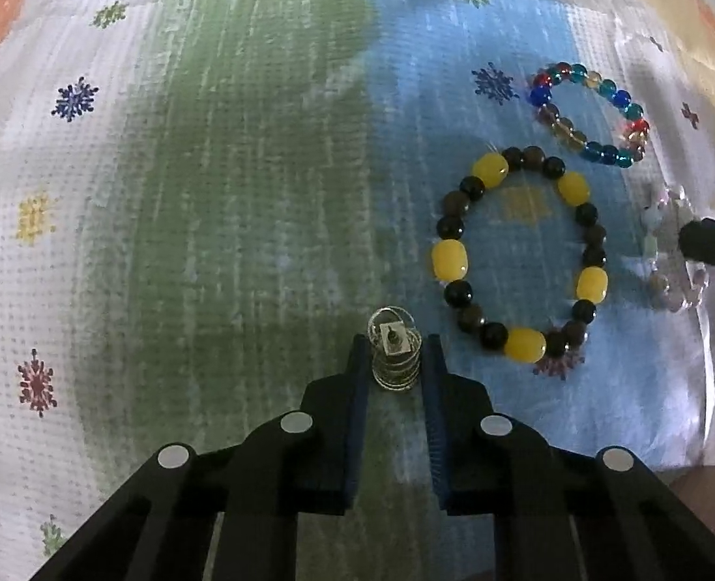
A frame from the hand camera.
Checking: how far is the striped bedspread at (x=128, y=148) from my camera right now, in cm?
About 13 centimeters.

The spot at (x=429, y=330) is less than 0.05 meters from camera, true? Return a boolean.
False

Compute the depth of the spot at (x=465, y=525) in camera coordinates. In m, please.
About 0.12 meters.

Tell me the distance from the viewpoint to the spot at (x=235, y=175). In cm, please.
About 13 centimeters.

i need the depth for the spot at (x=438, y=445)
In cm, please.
About 8 centimeters.

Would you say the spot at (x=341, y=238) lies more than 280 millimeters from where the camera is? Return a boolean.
False

